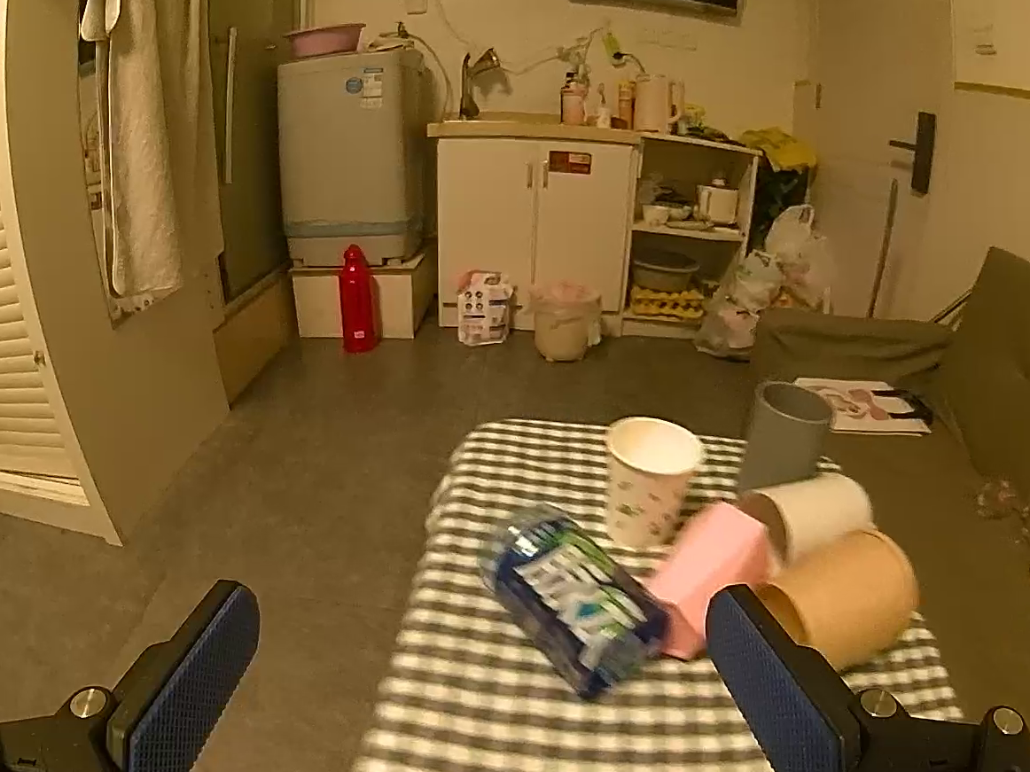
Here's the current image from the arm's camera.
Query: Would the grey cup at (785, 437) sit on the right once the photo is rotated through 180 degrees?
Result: No
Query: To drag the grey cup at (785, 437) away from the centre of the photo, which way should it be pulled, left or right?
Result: Right
